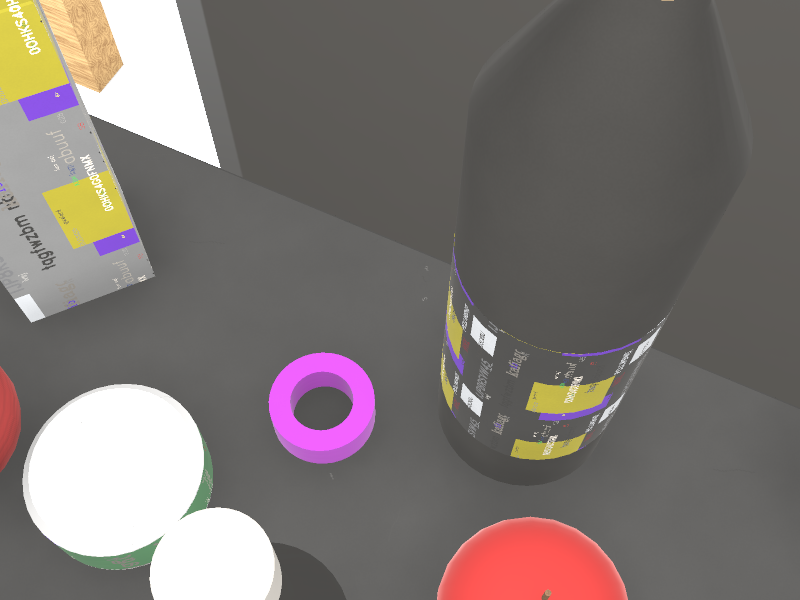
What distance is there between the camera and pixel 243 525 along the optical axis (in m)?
0.232

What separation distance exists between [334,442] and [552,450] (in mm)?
108

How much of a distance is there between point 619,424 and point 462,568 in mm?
140

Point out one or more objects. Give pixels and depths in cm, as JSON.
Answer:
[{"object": "can", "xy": [116, 474], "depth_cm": 44.0}]

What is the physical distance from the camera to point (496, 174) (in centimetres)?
27.9

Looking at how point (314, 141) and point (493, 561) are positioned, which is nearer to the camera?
point (493, 561)

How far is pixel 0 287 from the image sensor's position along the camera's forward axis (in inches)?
20.80

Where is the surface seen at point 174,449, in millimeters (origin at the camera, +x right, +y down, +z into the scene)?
(-107, 71, 446)

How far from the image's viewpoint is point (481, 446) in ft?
1.469

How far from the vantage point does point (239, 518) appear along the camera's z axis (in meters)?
0.233

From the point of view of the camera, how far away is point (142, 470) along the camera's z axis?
0.441 m

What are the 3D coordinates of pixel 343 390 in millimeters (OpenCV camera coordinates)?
(-30, 48, 497)

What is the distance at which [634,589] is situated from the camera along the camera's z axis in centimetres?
45.1

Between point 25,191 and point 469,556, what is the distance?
258 millimetres

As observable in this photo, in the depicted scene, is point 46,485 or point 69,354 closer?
point 46,485

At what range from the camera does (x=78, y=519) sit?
430 millimetres

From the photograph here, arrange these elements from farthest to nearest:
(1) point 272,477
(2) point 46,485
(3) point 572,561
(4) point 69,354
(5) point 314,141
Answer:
(5) point 314,141 → (4) point 69,354 → (1) point 272,477 → (2) point 46,485 → (3) point 572,561

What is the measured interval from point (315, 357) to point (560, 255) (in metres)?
0.227
